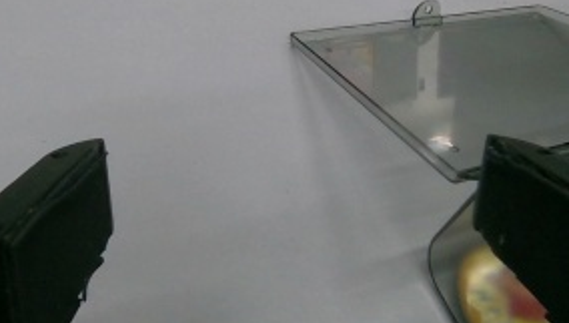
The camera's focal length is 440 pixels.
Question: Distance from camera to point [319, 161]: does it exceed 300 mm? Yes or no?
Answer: No.

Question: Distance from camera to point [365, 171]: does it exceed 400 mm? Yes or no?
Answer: No.

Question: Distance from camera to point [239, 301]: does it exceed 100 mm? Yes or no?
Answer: Yes.

